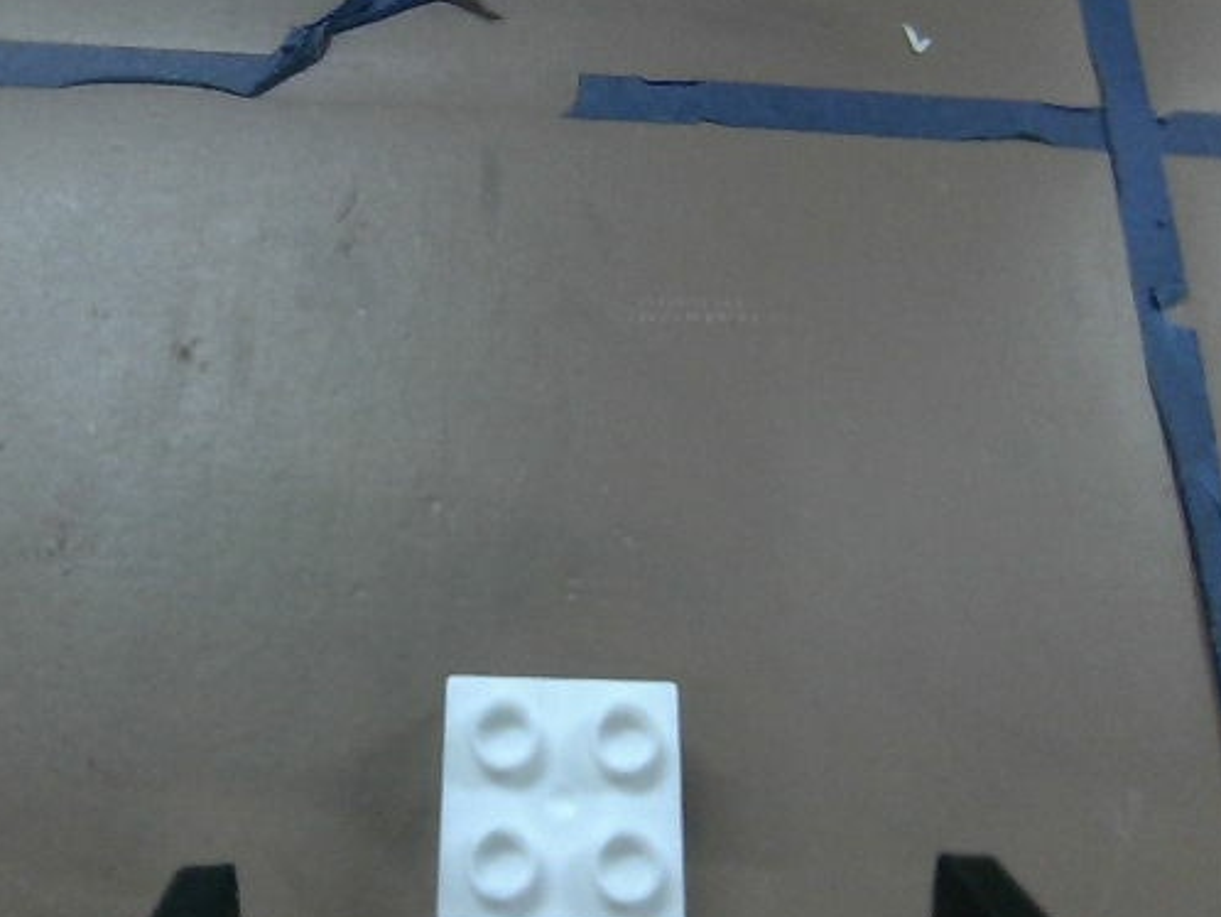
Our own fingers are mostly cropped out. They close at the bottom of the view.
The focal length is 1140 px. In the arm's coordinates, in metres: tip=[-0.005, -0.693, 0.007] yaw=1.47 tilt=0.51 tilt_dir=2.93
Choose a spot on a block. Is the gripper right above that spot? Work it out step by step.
Block: pixel (557, 766)
Spot straight below the gripper: (579, 888)
Error right in the picture ≈ -0.003 m
Error up in the picture ≈ 0.015 m
Picture right, in the arm's axes = (cos(yaw), sin(yaw)) = (cos(1.47), sin(1.47)) = (0.101, 0.995)
Picture up, in the arm's axes = (-sin(yaw), cos(yaw)) = (-0.995, 0.101)
Move = error right * picture right + error up * picture up = -0.003 * (0.101, 0.995) + 0.015 * (-0.995, 0.101) = (-0.015, -0.001) m
New position = tip + move = (-0.005, -0.693) + (-0.015, -0.001) = (-0.020, -0.694) m
Length of the move = sqrt((-0.015)^2 + (-0.001)^2) = 0.015 m
Lined up (within 0.02 m)? 0.015 < 0.02, so yes
